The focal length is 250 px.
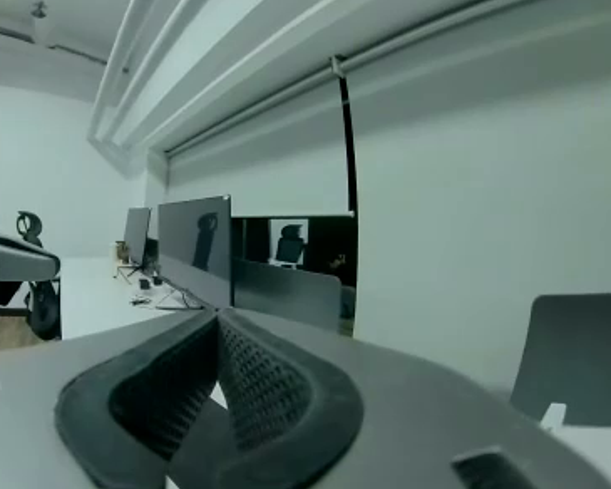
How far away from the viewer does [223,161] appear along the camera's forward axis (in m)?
1.458

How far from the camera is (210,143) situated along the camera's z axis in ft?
5.070

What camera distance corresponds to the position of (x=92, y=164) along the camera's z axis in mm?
1962

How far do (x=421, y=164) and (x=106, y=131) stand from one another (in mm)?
2680

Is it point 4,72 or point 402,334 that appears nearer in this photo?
point 402,334

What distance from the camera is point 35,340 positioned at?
139.2cm

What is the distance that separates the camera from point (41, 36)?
3.549 ft

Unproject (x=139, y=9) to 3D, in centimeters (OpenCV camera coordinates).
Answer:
(-61.1, -95.4, 58.7)

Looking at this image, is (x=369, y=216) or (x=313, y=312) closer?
(x=313, y=312)

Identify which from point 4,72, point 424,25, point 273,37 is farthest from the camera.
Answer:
point 4,72

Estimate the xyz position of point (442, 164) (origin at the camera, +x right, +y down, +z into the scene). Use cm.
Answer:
(42.4, -21.6, 74.6)

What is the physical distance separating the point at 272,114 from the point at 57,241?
2437 millimetres

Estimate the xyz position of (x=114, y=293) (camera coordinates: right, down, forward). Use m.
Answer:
(-0.908, 0.296, 1.032)

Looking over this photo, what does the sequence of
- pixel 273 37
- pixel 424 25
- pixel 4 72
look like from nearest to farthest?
pixel 424 25
pixel 273 37
pixel 4 72

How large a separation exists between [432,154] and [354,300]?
0.556 metres

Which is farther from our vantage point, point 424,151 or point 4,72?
point 4,72

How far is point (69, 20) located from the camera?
120.8cm

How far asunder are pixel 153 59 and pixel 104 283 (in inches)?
52.44

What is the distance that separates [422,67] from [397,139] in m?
0.257

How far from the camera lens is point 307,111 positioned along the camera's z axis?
1042 millimetres

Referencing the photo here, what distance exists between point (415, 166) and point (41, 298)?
2038 millimetres

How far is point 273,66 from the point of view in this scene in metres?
0.897

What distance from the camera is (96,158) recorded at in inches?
78.23
